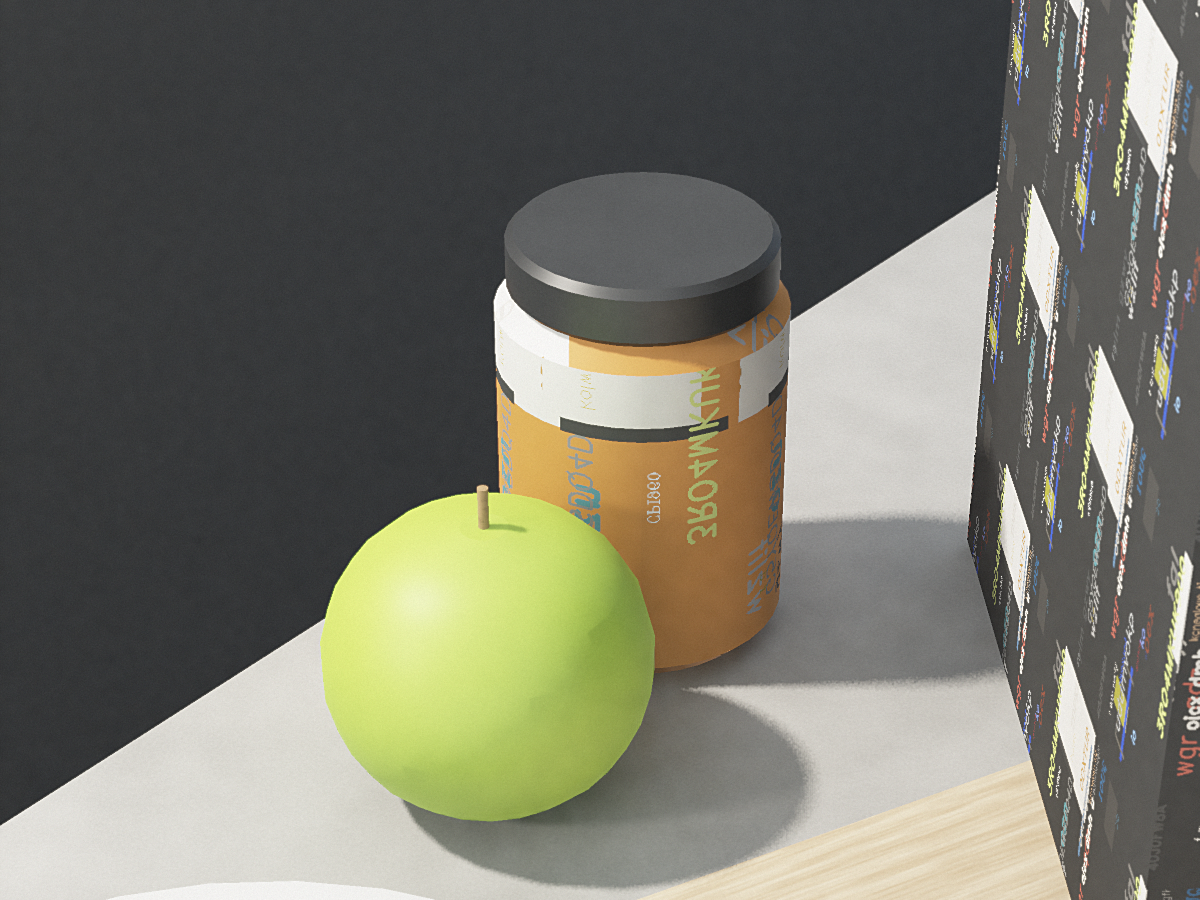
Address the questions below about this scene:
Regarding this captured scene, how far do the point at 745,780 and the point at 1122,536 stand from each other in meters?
0.13

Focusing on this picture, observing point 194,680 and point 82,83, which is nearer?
point 82,83

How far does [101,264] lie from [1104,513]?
1.518ft

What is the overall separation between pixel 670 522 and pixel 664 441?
23 millimetres

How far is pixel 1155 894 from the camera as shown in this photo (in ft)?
1.63

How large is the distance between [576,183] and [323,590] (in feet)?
1.47

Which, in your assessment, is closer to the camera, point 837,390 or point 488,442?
point 837,390

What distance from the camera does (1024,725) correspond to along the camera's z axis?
0.61 m

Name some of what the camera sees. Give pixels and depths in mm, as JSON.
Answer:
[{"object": "jar", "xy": [653, 391], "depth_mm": 591}]

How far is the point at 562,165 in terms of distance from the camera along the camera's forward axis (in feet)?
3.54

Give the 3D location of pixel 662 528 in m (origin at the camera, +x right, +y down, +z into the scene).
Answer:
(0.015, 0.019, 0.611)

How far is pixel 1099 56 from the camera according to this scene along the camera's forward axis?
0.52 m

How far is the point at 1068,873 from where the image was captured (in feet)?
1.86

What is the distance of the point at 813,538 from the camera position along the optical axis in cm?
69.2

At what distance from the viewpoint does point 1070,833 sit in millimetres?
565

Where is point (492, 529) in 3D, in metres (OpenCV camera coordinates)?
(-0.024, 0.018, 0.568)

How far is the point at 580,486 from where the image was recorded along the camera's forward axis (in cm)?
60.8

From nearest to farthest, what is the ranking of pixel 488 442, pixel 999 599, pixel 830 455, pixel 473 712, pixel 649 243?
pixel 473 712 < pixel 649 243 < pixel 999 599 < pixel 830 455 < pixel 488 442
